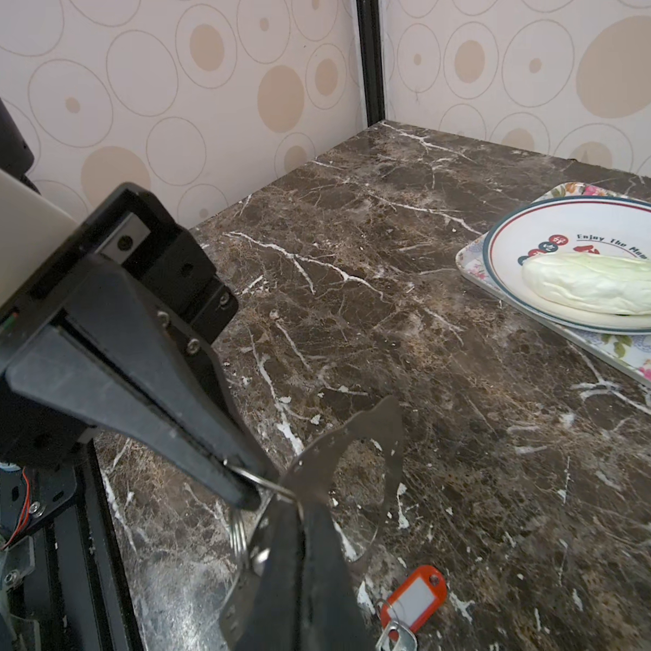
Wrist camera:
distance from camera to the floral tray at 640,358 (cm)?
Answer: The camera is separated from the floral tray at 640,358 by 30.6cm.
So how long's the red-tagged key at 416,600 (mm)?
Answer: The overall length of the red-tagged key at 416,600 works out to 39mm.
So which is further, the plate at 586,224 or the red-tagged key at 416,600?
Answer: Between the red-tagged key at 416,600 and the plate at 586,224, the one that lies farther from the camera is the plate.
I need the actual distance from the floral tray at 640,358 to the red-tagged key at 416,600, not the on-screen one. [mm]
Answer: The direct distance between the floral tray at 640,358 and the red-tagged key at 416,600 works out to 262mm.
